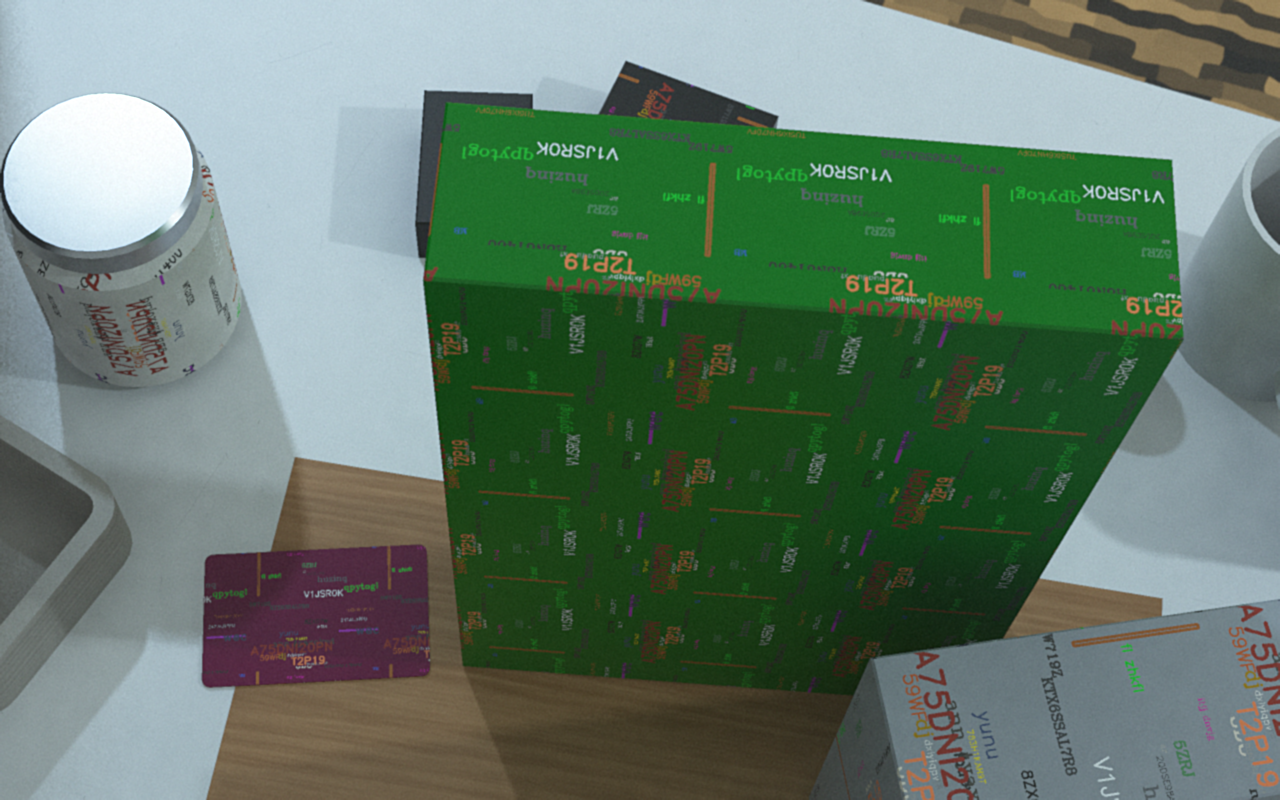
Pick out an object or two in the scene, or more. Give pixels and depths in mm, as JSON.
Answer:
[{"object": "card", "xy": [315, 616], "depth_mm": 778}, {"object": "box", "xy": [774, 385], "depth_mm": 546}]

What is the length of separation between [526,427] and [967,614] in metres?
0.192

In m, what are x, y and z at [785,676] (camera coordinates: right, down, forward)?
(0.055, 0.104, 0.758)

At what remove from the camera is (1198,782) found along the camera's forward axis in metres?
0.600

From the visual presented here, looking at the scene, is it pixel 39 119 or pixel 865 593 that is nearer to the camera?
pixel 865 593

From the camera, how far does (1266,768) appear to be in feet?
1.979

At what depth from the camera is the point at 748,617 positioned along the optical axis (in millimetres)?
705

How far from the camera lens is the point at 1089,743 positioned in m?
0.604

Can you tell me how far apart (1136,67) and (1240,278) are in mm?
1060

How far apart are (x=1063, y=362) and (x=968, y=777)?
0.143 metres

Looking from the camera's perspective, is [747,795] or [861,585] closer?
[861,585]

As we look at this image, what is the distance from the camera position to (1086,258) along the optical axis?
518mm

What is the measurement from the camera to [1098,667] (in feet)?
2.018

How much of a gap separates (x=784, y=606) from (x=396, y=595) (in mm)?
170

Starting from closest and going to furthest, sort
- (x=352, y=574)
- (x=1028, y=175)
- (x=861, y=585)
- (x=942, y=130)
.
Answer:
(x=1028, y=175), (x=861, y=585), (x=352, y=574), (x=942, y=130)

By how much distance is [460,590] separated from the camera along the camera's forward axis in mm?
699

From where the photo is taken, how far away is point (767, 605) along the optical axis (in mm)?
694

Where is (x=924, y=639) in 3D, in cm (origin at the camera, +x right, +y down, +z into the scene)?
(10.0, 8.4, 71.3)
